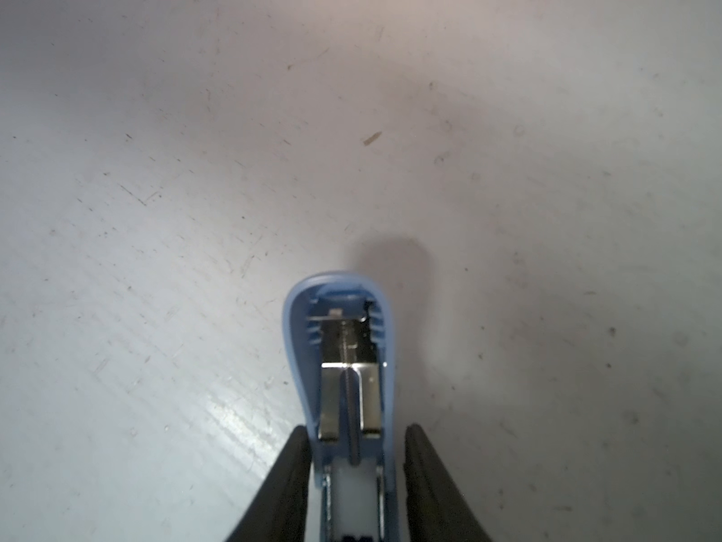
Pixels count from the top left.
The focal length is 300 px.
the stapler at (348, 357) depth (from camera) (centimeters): 8.6
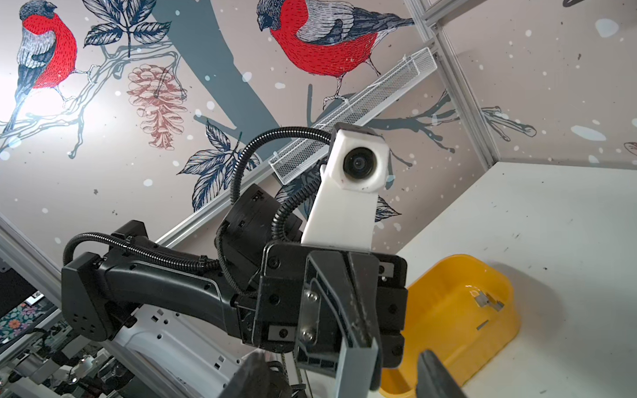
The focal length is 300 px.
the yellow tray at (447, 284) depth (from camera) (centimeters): 53.8
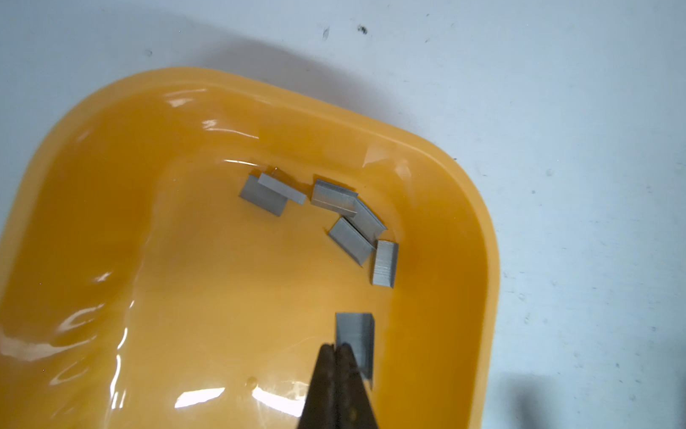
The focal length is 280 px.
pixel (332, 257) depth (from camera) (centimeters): 16.7
